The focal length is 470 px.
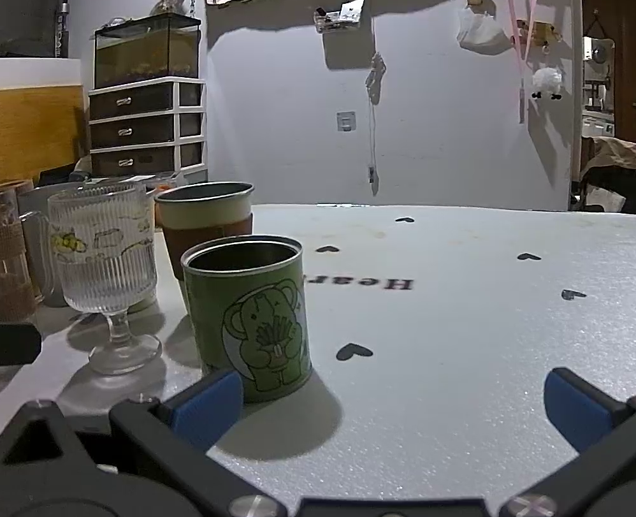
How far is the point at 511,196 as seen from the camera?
1.285 metres

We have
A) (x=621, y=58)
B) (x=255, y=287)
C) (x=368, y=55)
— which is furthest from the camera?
(x=621, y=58)

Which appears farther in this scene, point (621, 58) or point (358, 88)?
point (621, 58)

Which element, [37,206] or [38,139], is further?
[38,139]

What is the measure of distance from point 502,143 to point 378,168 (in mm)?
375

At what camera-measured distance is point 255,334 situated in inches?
10.45

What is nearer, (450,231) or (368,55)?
(450,231)

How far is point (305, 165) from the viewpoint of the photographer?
1.449m

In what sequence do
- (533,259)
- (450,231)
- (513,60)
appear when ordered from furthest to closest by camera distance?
(513,60), (450,231), (533,259)

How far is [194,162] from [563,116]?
3.712 ft

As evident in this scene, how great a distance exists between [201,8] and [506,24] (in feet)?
3.178

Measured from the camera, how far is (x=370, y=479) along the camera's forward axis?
0.685ft

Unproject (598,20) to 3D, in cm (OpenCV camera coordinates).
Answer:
(195.6, -175.3, 266.0)

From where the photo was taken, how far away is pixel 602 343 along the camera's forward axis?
298mm

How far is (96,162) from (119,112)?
18.5 centimetres

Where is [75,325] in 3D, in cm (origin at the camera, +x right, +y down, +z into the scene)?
(-22.5, 6.0, 39.2)

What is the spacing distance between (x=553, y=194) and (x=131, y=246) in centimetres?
125.3

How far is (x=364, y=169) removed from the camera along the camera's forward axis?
1.401 m

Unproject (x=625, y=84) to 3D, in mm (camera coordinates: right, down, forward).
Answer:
(2187, -1292, 2744)

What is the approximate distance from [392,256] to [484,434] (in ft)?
1.045

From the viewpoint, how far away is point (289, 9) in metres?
1.310

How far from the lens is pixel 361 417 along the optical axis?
0.256 metres

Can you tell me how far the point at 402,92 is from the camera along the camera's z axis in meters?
1.299
